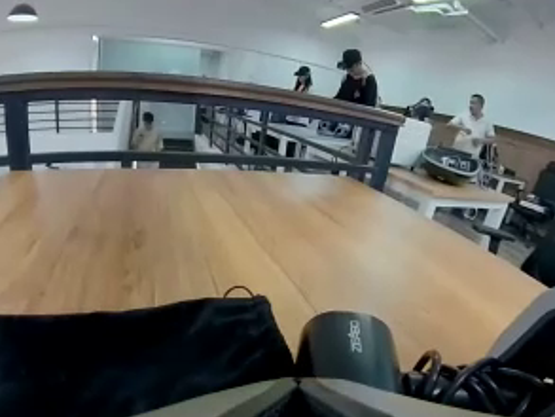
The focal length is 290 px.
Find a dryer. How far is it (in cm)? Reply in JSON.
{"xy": [351, 342], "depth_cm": 14.1}
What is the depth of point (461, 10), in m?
2.843
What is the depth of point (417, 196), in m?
1.157
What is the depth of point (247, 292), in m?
0.304
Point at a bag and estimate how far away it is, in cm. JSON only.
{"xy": [42, 385], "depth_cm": 15.4}
